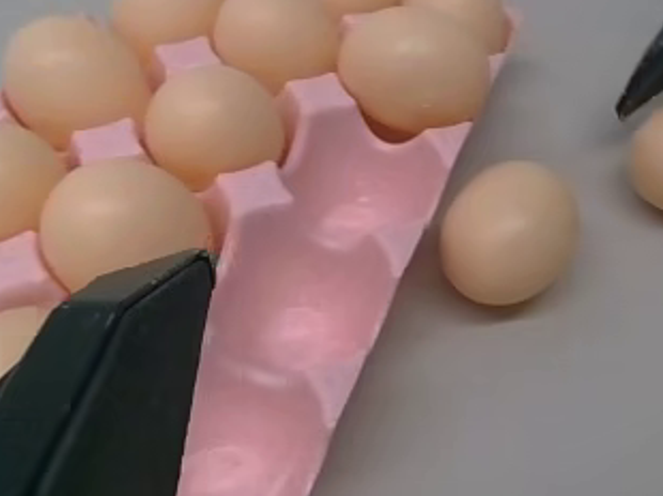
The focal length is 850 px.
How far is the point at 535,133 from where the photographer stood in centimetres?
30.3

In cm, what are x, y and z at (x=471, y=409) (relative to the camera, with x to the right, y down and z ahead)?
(3.8, 4.3, 22.5)

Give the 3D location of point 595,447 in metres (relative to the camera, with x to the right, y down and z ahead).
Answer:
(0.070, 0.053, 0.218)

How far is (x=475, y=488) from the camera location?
21.0cm

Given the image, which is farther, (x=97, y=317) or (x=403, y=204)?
(x=403, y=204)

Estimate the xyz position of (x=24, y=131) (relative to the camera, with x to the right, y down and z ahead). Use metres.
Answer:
(-0.081, -0.031, 0.232)

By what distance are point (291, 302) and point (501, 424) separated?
0.213 ft

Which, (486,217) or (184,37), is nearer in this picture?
(486,217)

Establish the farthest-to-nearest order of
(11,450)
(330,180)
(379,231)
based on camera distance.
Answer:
(330,180)
(379,231)
(11,450)

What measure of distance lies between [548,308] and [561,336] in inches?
0.41

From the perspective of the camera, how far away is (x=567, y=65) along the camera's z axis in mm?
329

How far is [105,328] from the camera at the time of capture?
76mm

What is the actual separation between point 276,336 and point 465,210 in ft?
0.204

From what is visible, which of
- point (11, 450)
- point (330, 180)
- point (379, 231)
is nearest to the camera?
point (11, 450)

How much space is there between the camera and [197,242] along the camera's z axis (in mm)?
219

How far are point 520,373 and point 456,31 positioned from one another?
10.7 cm

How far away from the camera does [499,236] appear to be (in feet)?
0.751

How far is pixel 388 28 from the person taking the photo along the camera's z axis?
0.833ft

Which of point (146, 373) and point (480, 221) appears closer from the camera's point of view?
point (146, 373)

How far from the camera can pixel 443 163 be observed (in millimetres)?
242

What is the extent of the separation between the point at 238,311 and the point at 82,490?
6.07 inches

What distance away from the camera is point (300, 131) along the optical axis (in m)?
0.251

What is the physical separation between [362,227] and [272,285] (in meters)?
0.038
